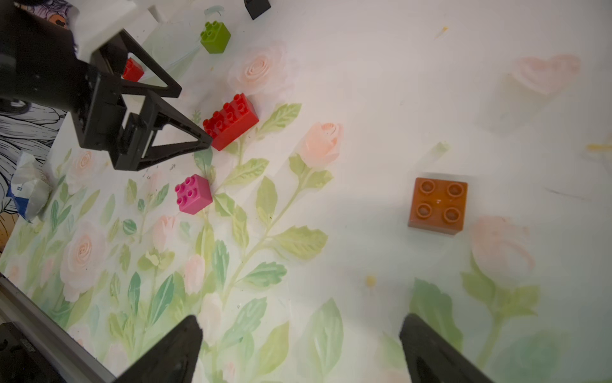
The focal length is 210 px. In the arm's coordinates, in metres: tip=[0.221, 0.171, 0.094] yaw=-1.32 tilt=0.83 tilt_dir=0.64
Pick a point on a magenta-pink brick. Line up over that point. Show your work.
Magenta-pink brick: at (194, 194)
Going straight down, the gripper lands at: (343, 297)
Gap right in the image ≈ -0.159 m
Gap up in the image ≈ 0.094 m
Image right, in the arm's axes = (cos(yaw), sin(yaw)) = (cos(-1.32), sin(-1.32)) = (0.248, -0.969)
Image up, in the arm's axes = (-sin(yaw), cos(yaw)) = (0.969, 0.248)
Move = gap right · image right + gap up · image up = -0.159 · (0.248, -0.969) + 0.094 · (0.969, 0.248) = (0.052, 0.177) m
New position = tip + move = (0.221, 0.171) + (0.052, 0.177) = (0.273, 0.348) m
Distance to move = √(0.052² + 0.177²) = 0.184 m
Lined up to begin with (within 0.02 m)? 0.184 ≥ 0.02, so no
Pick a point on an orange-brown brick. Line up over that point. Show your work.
Orange-brown brick: at (440, 196)
Going straight down, the gripper lands at: (343, 297)
Gap right in the image ≈ 0.075 m
Gap up in the image ≈ 0.067 m
Image right, in the arm's axes = (cos(yaw), sin(yaw)) = (cos(-1.32), sin(-1.32)) = (0.248, -0.969)
Image up, in the arm's axes = (-sin(yaw), cos(yaw)) = (0.969, 0.248)
Move = gap right · image right + gap up · image up = 0.075 · (0.248, -0.969) + 0.067 · (0.969, 0.248) = (0.084, -0.056) m
New position = tip + move = (0.221, 0.171) + (0.084, -0.056) = (0.305, 0.115) m
Distance to move = √(0.084² + (-0.056)²) = 0.101 m
Lined up to begin with (within 0.02 m)? 0.101 ≥ 0.02, so no
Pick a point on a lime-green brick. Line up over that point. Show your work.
Lime-green brick: at (215, 36)
Going straight down, the gripper lands at: (343, 297)
Gap right in the image ≈ -0.167 m
Gap up in the image ≈ 0.324 m
Image right, in the arm's axes = (cos(yaw), sin(yaw)) = (cos(-1.32), sin(-1.32)) = (0.248, -0.969)
Image up, in the arm's axes = (-sin(yaw), cos(yaw)) = (0.969, 0.248)
Move = gap right · image right + gap up · image up = -0.167 · (0.248, -0.969) + 0.324 · (0.969, 0.248) = (0.273, 0.242) m
New position = tip + move = (0.221, 0.171) + (0.273, 0.242) = (0.494, 0.413) m
Distance to move = √(0.273² + 0.242²) = 0.365 m
Lined up to begin with (within 0.02 m)? 0.365 ≥ 0.02, so no
